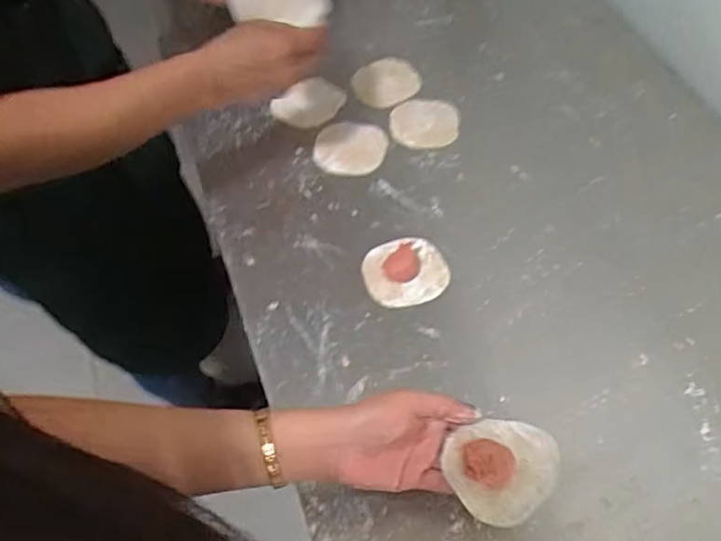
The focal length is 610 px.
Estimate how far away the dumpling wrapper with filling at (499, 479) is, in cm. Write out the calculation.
Opposite edges: (439, 465), (560, 465)
Real span ~ 8.8 cm
Span in pixels = 560 - 439 = 121 px
Depth = focal length * real span / span in pixels = 610 * 8.8 / 121 = 44.4 cm
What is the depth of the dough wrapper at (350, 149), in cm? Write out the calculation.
Opposite edges: (312, 148), (388, 148)
Real span ~ 8.8 cm
Span in pixels = 388 - 312 = 76 px
Depth = focal length * real span / span in pixels = 610 * 8.8 / 76 = 70.6 cm
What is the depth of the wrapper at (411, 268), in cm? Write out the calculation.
Opposite edges: (360, 272), (451, 272)
Real span ~ 9.3 cm
Span in pixels = 451 - 360 = 91 px
Depth = focal length * real span / span in pixels = 610 * 9.3 / 91 = 62.3 cm
